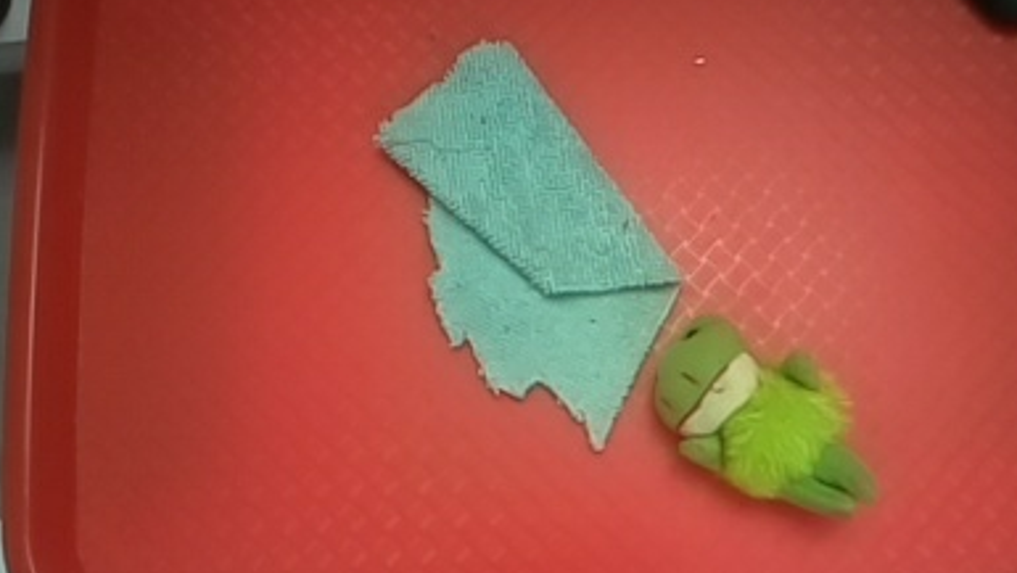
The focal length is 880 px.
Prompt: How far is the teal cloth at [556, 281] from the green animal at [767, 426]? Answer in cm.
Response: 8.5 cm

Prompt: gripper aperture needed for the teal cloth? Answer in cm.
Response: 7.3 cm

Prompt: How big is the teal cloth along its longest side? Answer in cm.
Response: 12.3 cm

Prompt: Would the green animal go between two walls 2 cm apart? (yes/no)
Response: no

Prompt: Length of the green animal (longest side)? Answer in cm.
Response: 6.7 cm

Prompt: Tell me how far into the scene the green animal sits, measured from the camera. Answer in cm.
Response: 26.1 cm

